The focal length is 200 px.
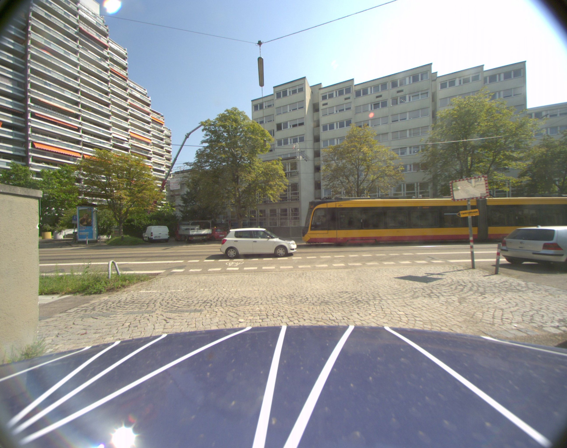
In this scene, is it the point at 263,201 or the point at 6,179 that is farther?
the point at 6,179

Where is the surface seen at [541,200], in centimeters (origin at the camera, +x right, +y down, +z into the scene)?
(1901, -190, 1470)

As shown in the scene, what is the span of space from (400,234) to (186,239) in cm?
1877

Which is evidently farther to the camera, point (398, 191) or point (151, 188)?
point (398, 191)

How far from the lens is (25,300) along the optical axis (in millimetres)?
2240

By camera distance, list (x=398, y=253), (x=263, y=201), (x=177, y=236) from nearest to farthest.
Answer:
(x=398, y=253)
(x=177, y=236)
(x=263, y=201)

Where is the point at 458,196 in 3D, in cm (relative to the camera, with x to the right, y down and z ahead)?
(585, -98, 671)

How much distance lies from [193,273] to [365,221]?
37.3 ft

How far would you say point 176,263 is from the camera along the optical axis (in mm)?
9768

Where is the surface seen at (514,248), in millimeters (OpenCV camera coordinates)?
(8061, 777, 6971)

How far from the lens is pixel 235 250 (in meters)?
9.92

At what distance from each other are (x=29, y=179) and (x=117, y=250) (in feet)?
106

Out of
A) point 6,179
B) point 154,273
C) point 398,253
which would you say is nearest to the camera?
point 154,273

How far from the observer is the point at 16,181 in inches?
1195

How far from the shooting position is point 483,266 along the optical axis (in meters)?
7.97

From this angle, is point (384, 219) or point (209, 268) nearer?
point (209, 268)

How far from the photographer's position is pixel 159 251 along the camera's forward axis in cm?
1436

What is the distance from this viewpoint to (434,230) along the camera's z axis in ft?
46.7

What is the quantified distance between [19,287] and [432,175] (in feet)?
127

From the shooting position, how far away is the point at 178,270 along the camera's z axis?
27.2 ft

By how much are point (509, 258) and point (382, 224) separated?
31.5ft

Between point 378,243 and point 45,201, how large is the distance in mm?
46967

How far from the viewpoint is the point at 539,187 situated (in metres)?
25.0
